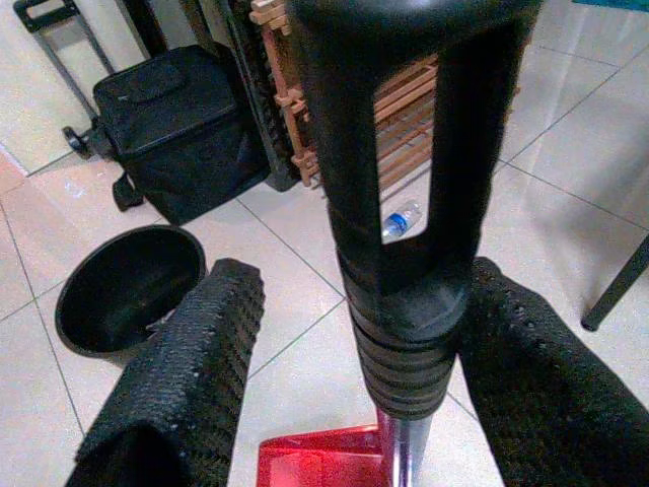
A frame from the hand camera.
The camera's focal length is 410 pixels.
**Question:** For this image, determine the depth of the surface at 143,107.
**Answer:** 1.017 metres

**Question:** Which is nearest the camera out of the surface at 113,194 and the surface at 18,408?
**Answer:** The surface at 18,408

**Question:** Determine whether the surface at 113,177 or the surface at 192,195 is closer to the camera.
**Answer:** The surface at 192,195

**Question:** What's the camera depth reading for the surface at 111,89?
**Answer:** 1.101 metres

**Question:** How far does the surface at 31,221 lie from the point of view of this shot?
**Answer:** 1.161 metres

